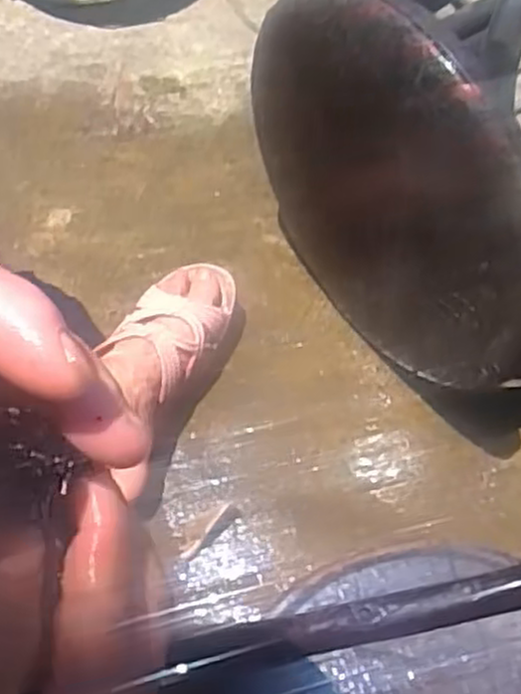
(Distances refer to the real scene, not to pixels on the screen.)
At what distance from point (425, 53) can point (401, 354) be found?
0.264m

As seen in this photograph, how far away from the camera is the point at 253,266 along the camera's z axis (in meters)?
0.704

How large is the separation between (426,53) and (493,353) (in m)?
0.199

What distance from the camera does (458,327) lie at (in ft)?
1.646

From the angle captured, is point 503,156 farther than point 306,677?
No

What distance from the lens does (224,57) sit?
83.2 centimetres

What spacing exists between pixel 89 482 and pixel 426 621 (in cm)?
40.0

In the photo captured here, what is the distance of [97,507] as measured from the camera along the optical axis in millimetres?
196

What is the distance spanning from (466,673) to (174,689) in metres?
0.196

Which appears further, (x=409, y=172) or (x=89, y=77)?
(x=89, y=77)

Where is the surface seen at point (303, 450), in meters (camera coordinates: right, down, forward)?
(0.035, 0.085, 0.623)

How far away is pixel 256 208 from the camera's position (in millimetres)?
740

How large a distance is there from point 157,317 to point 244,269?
0.126 meters

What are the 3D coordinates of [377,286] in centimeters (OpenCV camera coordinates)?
(9.2, -4.8, 59.7)

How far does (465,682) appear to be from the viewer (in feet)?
1.709

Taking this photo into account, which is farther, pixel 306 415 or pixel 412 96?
pixel 306 415

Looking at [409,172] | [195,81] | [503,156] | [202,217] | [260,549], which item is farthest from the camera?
[195,81]

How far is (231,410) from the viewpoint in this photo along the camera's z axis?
0.639m

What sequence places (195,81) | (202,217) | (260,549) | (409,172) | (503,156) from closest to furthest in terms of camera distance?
(503,156) → (409,172) → (260,549) → (202,217) → (195,81)

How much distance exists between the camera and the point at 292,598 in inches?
21.61

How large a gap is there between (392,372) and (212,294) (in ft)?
0.550

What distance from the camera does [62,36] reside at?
2.797 feet

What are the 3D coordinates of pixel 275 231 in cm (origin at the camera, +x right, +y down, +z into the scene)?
(1.5, -11.2, 72.5)
